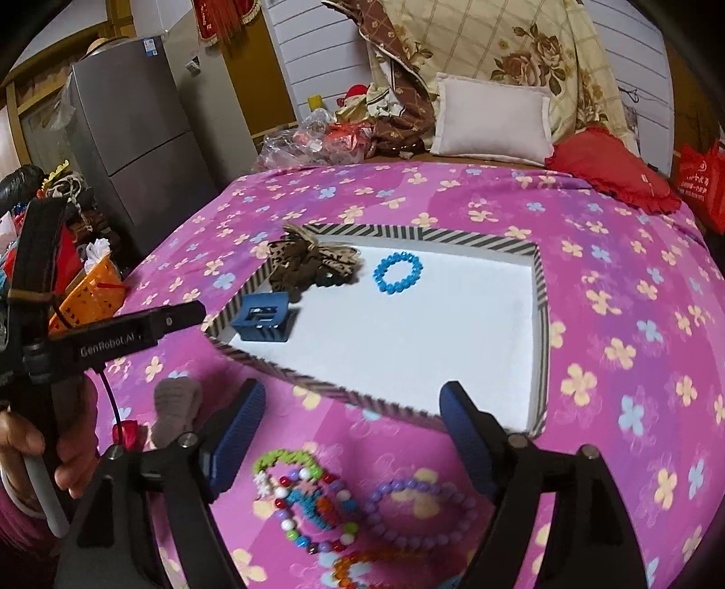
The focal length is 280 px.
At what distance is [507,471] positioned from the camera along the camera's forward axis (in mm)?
63

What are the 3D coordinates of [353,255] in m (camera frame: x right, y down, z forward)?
(0.005, -0.067, 0.335)

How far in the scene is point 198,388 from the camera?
0.256 m

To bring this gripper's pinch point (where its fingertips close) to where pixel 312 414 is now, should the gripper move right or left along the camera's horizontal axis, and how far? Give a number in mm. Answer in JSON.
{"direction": "left", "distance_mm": 34}

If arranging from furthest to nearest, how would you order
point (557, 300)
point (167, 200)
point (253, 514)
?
point (167, 200) → point (557, 300) → point (253, 514)

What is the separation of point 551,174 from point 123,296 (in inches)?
40.94

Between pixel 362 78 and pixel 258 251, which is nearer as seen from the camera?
pixel 258 251

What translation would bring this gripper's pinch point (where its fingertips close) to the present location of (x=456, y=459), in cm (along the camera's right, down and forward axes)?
(7.8, 7.4, 4.5)

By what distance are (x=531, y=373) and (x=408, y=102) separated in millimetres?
943

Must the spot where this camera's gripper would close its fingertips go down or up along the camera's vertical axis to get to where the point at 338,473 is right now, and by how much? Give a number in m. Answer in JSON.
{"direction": "down", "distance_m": 0.090}

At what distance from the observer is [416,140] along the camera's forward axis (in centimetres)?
78.1

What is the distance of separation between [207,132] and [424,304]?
1883mm

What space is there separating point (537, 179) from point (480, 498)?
1.793ft

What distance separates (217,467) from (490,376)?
0.218 metres

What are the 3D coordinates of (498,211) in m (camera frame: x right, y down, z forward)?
(0.250, -0.166, 0.398)

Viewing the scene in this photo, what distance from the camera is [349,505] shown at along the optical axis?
161mm

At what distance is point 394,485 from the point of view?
0.552 ft

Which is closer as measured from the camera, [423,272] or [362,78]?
[423,272]

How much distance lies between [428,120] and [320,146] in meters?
0.405

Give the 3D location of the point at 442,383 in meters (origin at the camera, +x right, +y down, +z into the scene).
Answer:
(0.079, 0.062, 0.222)

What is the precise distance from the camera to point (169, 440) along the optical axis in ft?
0.661

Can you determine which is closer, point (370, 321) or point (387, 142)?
point (370, 321)

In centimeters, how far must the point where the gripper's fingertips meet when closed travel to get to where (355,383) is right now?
11.7

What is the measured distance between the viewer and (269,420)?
23.4 centimetres

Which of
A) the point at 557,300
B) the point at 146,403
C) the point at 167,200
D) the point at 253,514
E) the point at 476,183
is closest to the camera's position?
the point at 253,514

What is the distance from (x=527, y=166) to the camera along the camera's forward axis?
0.623 meters

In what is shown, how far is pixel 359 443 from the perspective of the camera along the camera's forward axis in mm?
203
